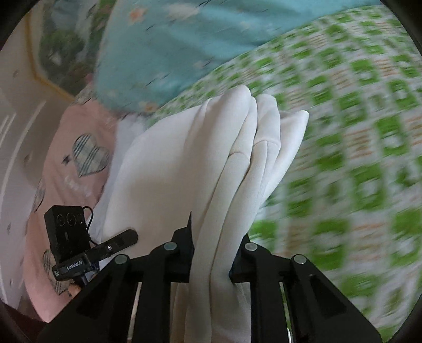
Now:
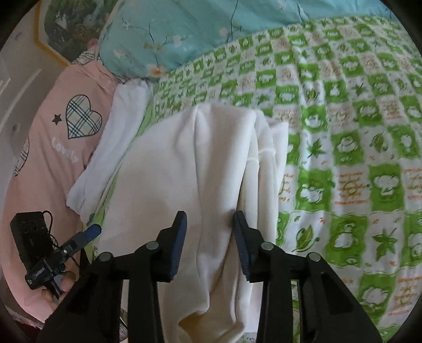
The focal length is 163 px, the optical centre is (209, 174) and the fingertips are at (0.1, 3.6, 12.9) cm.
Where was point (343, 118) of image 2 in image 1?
[302, 161]
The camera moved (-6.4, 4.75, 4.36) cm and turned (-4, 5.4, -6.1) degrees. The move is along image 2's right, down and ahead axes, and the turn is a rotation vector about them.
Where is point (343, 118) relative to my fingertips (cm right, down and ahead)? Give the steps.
Same point in image 1: (302, 161)
Lens distortion: too large to triangulate
Estimated depth ~ 13.9 cm
Right of the camera ~ 16.3 cm
Down from the camera ~ -6.8 cm
From the fingertips = (right, down, depth) - fingertips = (16.3, -6.8, 13.9) - (0.1, 3.6, 12.9) = (16.2, -10.4, 1.0) cm
Between the fingers? no
